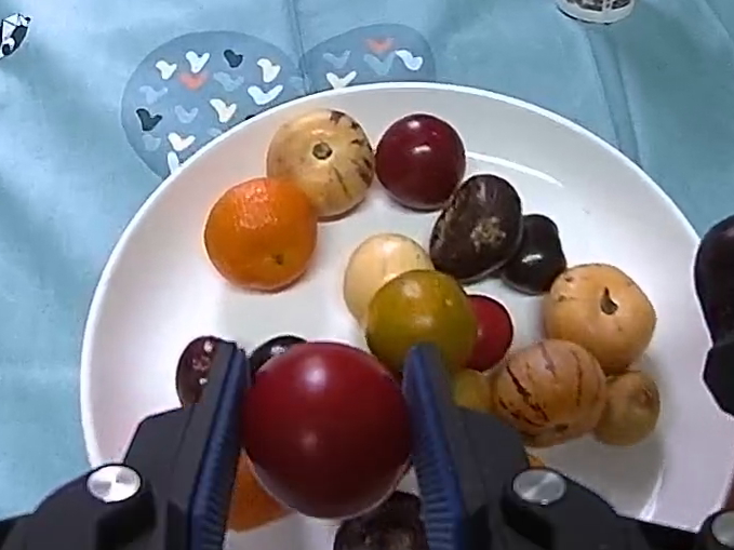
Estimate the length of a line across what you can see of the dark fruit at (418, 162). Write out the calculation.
True size ≈ 3.8 cm
Opposite edges: (392, 197), (447, 124)
Size in the image = √((447 - 392)² + (197 - 124)²) = 91 px
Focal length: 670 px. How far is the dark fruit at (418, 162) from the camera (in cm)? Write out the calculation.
Depth = focal length × true size / size in the image = 670 × 3.8 / 91 = 28.0 cm
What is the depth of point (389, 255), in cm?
24.4
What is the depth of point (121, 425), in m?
0.22
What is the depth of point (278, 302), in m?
0.27
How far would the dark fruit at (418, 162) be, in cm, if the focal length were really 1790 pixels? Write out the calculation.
Depth = focal length × true size / size in the image = 1790 × 3.8 / 91 = 74.7 cm
